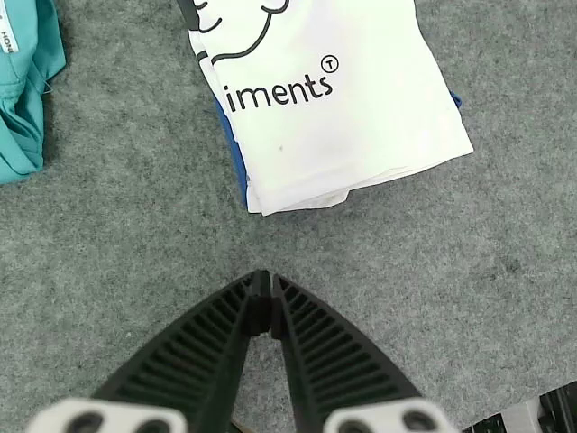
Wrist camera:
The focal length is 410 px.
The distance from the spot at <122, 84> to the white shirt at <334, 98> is 13.9 cm.
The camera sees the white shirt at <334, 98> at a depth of 26.8 cm.
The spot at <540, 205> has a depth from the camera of 32.9 cm.
